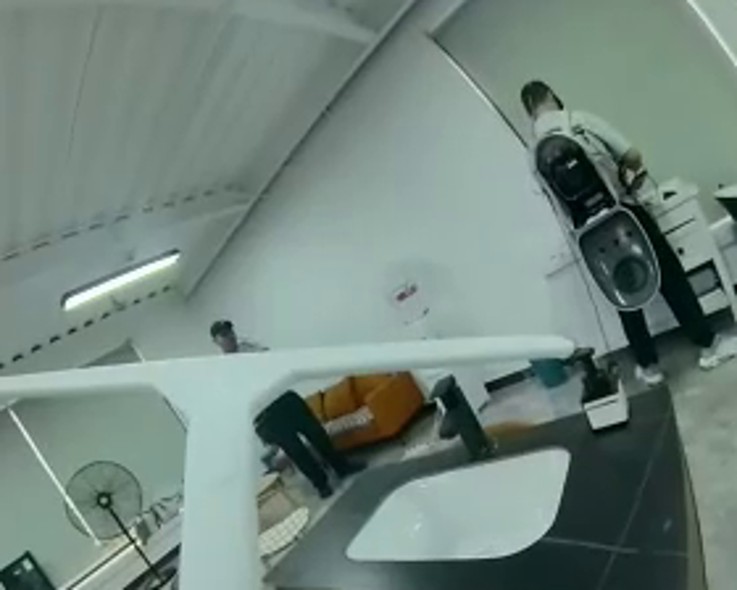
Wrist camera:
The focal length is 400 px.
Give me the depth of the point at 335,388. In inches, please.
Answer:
~157.4 inches
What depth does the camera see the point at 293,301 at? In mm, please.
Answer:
~4216 millimetres
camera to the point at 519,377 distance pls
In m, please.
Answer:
~3.237 metres
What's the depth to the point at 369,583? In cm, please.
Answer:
~57.4 centimetres
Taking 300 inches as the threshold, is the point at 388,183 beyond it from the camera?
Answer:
No
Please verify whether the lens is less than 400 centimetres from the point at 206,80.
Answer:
Yes
